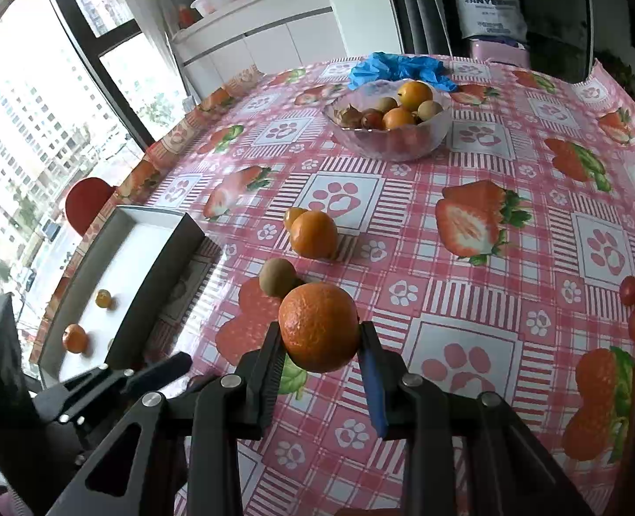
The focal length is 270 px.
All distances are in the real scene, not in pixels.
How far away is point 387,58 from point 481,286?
15.91 inches

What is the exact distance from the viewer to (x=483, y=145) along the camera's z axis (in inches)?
8.54

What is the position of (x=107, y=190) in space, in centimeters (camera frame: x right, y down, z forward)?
(-108.5, -35.6, 105.1)

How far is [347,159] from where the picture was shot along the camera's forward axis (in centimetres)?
26.0

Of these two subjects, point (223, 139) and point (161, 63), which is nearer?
point (223, 139)

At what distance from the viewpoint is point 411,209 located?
20.1cm

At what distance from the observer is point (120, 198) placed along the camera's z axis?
0.354 meters

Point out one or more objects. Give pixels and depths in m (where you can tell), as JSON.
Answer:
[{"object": "tray", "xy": [160, 248]}, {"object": "big mandarin", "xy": [319, 326], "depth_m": 0.096}]

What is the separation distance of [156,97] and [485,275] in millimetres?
2234

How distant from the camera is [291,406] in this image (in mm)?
146

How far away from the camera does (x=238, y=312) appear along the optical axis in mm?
197

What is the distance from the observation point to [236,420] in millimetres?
62

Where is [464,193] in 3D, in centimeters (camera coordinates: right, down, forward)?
(12.1, -5.4, 19.3)

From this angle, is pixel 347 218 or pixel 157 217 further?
pixel 157 217

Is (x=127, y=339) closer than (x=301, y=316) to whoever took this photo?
No

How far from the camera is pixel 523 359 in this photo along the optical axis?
116 millimetres

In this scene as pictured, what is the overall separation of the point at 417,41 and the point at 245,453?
1.319 metres

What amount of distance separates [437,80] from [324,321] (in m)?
0.399
